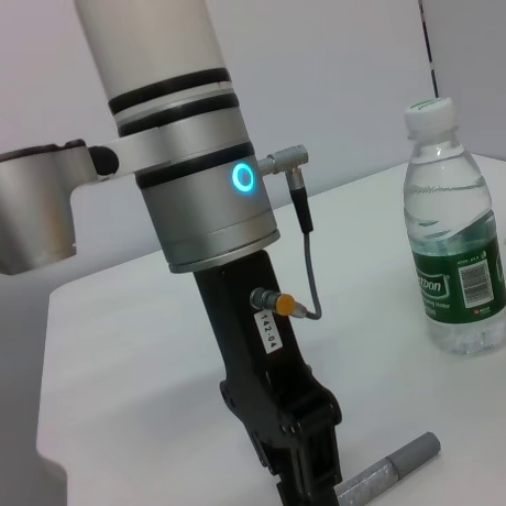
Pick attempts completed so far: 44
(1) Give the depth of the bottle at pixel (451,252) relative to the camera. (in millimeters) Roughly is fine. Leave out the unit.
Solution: 448
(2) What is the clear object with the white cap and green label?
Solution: It is a bottle of water.
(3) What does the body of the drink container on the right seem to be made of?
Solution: It seems to be made of clear plastic.
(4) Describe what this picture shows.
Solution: A silver and black robot arm with a glowing blue ring reaches down to a grey cylindrical object on a white table, with a water bottle standing to the right.
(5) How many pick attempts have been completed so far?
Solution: 44 pick attempts have been completed so far.
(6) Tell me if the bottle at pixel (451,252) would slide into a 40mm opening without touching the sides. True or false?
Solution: false
